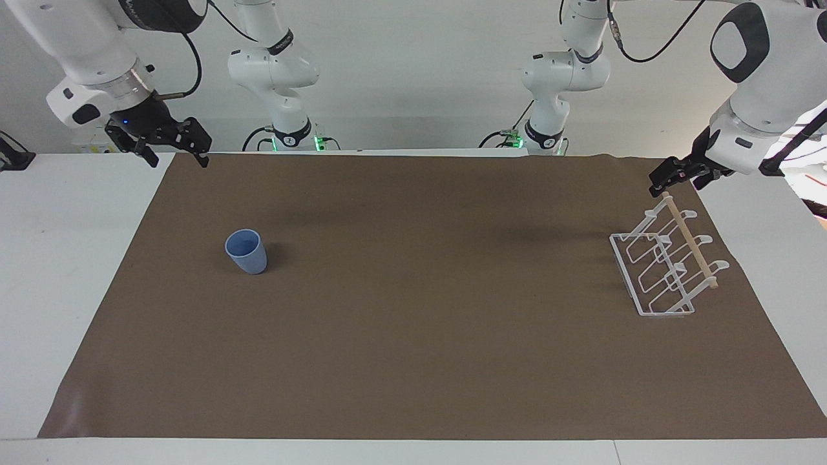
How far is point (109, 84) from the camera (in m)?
0.53
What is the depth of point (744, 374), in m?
0.87
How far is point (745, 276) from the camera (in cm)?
101.5
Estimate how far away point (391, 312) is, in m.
0.94
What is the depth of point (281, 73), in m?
1.09
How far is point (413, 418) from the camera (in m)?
0.80
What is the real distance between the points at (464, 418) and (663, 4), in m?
1.65
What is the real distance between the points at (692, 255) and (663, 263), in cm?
17.7
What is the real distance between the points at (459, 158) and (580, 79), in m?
0.40
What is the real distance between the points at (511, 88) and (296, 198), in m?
1.15
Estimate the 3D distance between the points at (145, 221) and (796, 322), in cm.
166.3
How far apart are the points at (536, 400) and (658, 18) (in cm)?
154.2
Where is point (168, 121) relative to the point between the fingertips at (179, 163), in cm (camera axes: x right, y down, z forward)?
3.9, -4.9, -9.8
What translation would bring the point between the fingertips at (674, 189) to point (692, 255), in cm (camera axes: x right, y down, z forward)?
10.0, 13.1, 9.4
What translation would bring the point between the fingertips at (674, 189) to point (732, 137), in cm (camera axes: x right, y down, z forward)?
-4.7, -5.2, -19.5
